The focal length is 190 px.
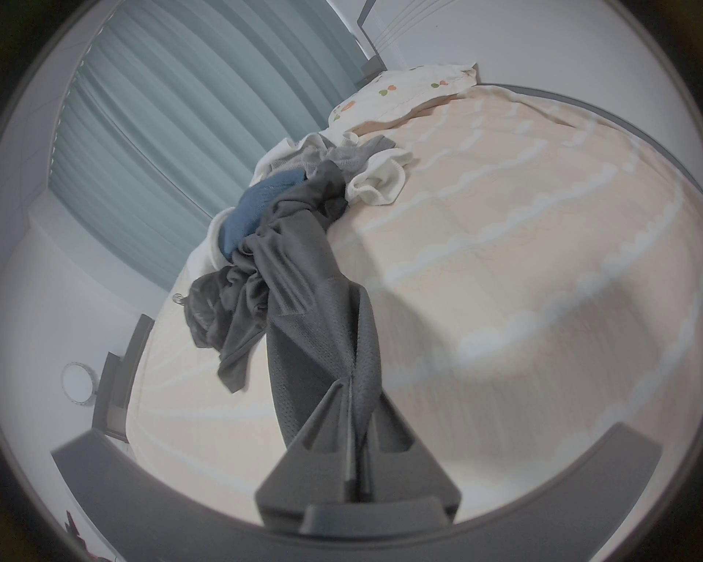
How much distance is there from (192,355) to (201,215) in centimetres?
168.1

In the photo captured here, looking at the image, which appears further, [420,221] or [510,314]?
[420,221]

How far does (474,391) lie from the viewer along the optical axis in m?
0.082

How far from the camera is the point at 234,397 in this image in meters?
0.177

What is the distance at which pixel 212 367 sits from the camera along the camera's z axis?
0.236m

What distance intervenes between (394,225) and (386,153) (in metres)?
0.116

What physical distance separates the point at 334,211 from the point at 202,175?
1655mm

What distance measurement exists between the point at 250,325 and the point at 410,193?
0.808 ft

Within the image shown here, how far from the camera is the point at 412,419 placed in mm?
91

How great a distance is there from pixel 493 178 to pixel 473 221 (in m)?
0.070

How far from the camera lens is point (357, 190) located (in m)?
0.200

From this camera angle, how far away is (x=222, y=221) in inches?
10.86

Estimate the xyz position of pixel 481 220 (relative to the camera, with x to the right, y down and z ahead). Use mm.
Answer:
(109, -51, 136)

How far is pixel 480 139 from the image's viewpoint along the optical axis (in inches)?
7.44

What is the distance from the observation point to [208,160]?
1.077 metres

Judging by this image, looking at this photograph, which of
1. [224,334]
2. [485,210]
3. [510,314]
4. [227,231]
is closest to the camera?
[510,314]

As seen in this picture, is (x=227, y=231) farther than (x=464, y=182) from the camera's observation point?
Yes

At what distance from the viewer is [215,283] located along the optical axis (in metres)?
0.259

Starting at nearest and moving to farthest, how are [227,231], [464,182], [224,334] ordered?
[464,182], [224,334], [227,231]

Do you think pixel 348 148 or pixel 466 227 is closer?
pixel 466 227

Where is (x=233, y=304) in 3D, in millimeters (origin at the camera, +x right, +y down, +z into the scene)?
(-162, 32, 235)

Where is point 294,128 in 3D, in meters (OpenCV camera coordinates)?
(-0.384, -1.044, 1.050)

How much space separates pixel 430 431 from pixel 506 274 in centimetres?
10.7
